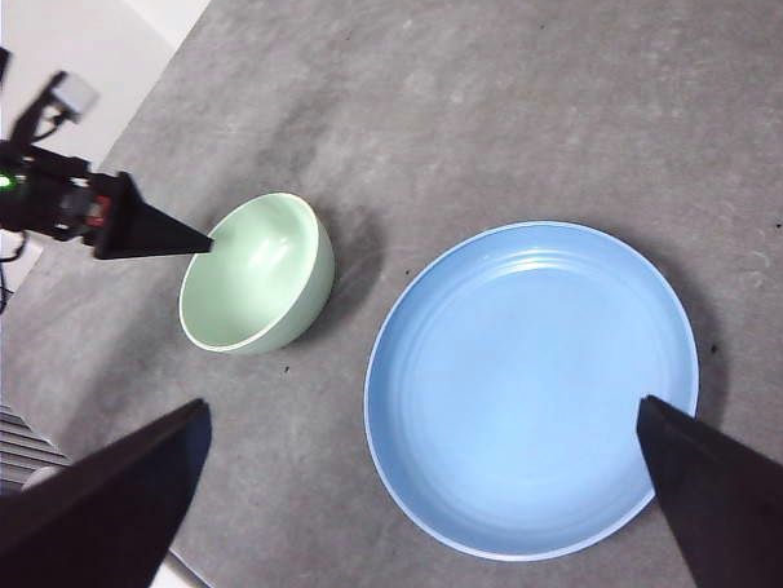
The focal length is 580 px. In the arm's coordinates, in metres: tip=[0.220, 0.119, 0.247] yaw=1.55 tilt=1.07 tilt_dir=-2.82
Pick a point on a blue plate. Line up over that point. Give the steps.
Blue plate: pixel (521, 349)
Where the gripper would land: (657, 568)
Offset right in the image ~ -0.054 m
Offset up in the image ~ 0.127 m
Image right, in the arm's axes = (cos(yaw), sin(yaw)) = (cos(1.55), sin(1.55)) = (0.021, 1.000)
Image up, in the arm's axes = (-sin(yaw), cos(yaw)) = (-1.000, 0.021)
Move = offset right * image right + offset up * image up = -0.054 * (0.021, 1.000) + 0.127 * (-1.000, 0.021) = (-0.128, -0.051) m
Target = tip + move = (0.220, 0.119) + (-0.128, -0.051) = (0.092, 0.068) m
Length of the move = sqrt((-0.128)**2 + (-0.051)**2) = 0.138 m
Lined up before the move (within 0.02 m)? 0.138 >= 0.02, so no
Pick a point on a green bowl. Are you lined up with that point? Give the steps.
Green bowl: pixel (256, 291)
Where the gripper would land: (657, 568)
Offset right in the image ~ -0.282 m
Offset up in the image ~ 0.230 m
Image right, in the arm's axes = (cos(yaw), sin(yaw)) = (cos(1.55), sin(1.55)) = (0.021, 1.000)
Image up, in the arm's axes = (-sin(yaw), cos(yaw)) = (-1.000, 0.021)
Move = offset right * image right + offset up * image up = -0.282 * (0.021, 1.000) + 0.230 * (-1.000, 0.021) = (-0.236, -0.277) m
Target = tip + move = (0.220, 0.119) + (-0.236, -0.277) = (-0.016, -0.158) m
Length of the move = sqrt((-0.236)**2 + (-0.277)**2) = 0.364 m
Lined up (within 0.02 m)? 0.364 >= 0.02, so no
